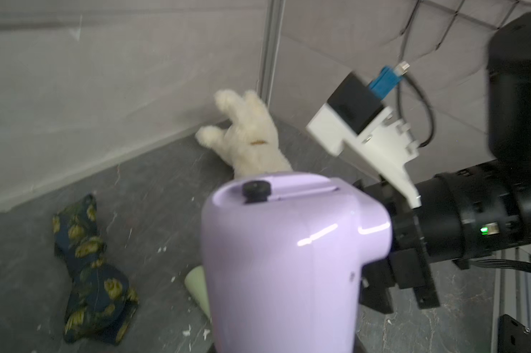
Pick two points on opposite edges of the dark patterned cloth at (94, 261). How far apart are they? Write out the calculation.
Physical size ~ 20.7 cm
Edges: (87, 195), (103, 341)
Size in pixels = sqrt((103 - 87)**2 + (341 - 195)**2) = 147 px
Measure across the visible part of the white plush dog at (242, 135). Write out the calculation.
Physical size ~ 14.4 cm
Edges: (209, 148), (273, 123)
Size in pixels = sqrt((273 - 209)**2 + (148 - 123)**2) = 69 px
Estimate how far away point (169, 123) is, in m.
0.56
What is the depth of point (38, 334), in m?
0.28
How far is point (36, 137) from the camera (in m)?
0.38
